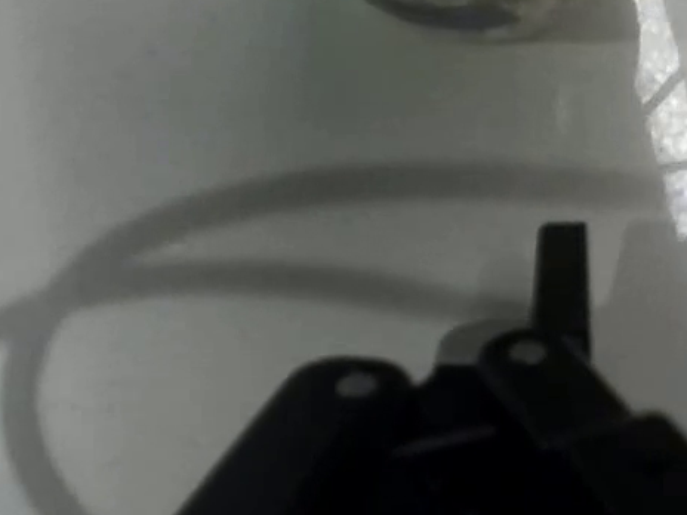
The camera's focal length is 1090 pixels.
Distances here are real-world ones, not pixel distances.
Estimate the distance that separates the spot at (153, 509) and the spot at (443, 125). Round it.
8 cm
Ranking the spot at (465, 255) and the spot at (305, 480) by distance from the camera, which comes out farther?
the spot at (465, 255)
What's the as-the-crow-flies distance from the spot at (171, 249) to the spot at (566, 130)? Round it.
7 cm
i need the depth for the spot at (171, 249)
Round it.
20 cm
